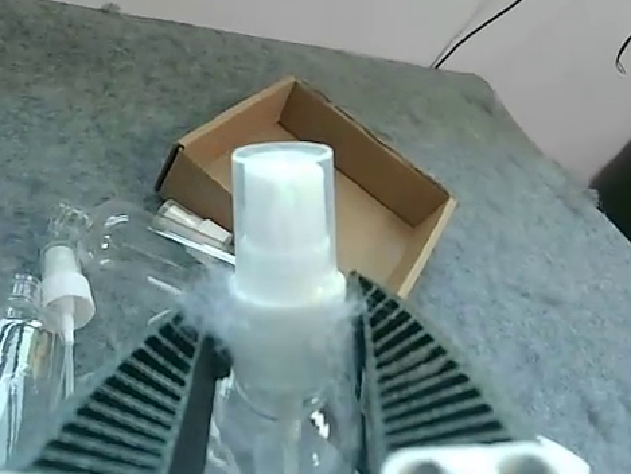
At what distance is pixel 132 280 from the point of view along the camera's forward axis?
31.5 cm

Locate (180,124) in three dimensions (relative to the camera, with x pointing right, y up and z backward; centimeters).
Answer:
(-9.5, 7.9, -42.1)

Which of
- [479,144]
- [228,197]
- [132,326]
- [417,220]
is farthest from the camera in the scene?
[479,144]

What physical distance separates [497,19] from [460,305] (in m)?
0.387

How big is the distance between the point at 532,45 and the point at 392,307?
71.5cm

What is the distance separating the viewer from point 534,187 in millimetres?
633

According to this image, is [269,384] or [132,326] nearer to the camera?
[269,384]

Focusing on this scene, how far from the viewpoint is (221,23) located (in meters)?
0.528

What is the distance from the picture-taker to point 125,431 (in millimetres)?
90

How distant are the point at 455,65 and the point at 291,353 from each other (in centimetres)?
65.7

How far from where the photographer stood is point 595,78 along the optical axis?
0.851 m

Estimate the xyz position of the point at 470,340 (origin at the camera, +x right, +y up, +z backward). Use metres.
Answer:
(0.104, -0.069, -0.421)

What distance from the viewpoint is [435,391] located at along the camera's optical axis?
0.092 metres

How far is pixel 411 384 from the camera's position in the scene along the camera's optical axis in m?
0.095

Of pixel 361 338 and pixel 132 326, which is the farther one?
pixel 132 326

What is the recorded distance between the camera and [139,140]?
38.8cm

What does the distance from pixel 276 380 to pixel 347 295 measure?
0.021m
